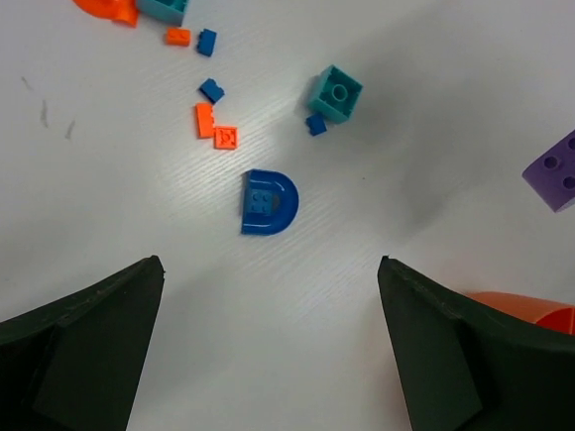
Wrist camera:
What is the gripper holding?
The gripper isn't holding anything; its jaws are open and empty.
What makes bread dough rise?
Yeast
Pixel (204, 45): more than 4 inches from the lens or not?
Yes
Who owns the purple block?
I can't tell from the photo who owns it.
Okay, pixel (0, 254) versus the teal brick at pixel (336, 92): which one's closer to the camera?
Looks like pixel (0, 254).
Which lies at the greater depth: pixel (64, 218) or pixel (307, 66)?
Probably pixel (307, 66).
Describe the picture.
Two dark gripper jaws are open above a pale surface scattered with blue, orange, teal and purple toy pieces, with part of an orange container at the lower right.
